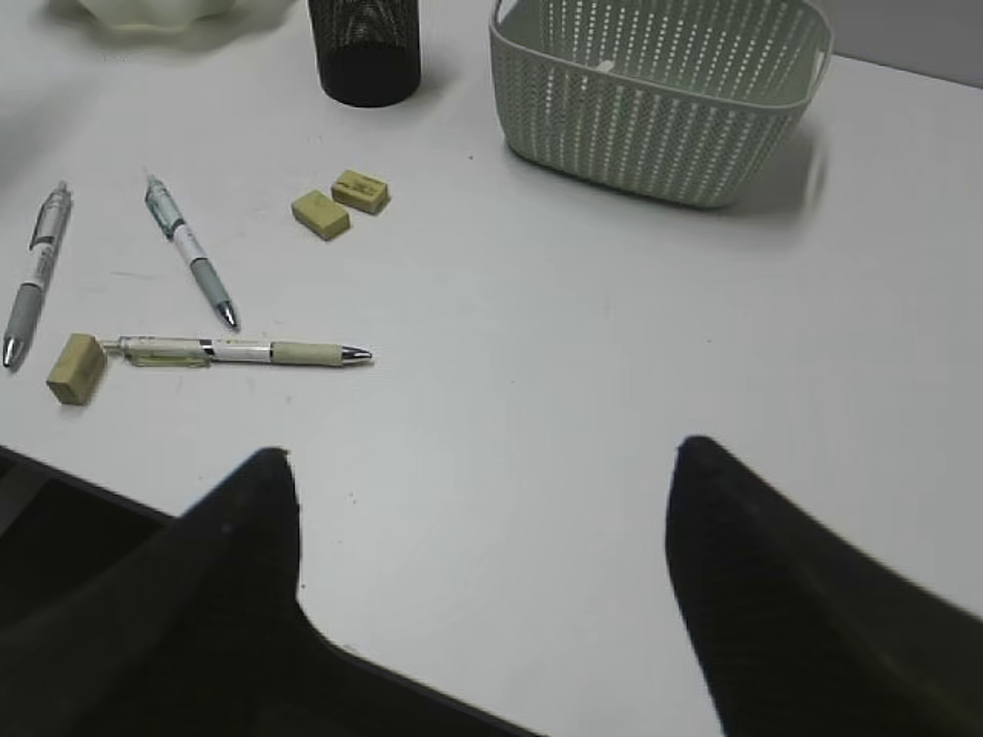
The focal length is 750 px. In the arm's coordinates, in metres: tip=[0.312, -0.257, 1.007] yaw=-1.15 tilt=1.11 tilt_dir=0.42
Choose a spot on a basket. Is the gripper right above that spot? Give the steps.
Basket: pixel (653, 99)
Where the gripper would land: below the image
Offset right in the image ≈ 0.103 m
Offset up in the image ≈ 0.334 m
Image right, in the arm's axes = (cos(yaw), sin(yaw)) = (cos(-1.15), sin(-1.15)) = (0.408, -0.913)
Image up, in the arm's axes = (-sin(yaw), cos(yaw)) = (0.913, 0.408)
Move = offset right × image right + offset up × image up = 0.103 × (0.408, -0.913) + 0.334 × (0.913, 0.408) = (0.347, 0.042) m
New position = tip + move = (0.312, -0.257) + (0.347, 0.042) = (0.659, -0.215) m
Distance to move = √(0.347² + 0.042²) = 0.350 m
Lined up (within 0.02 m)? 0.350 ≥ 0.02, so no
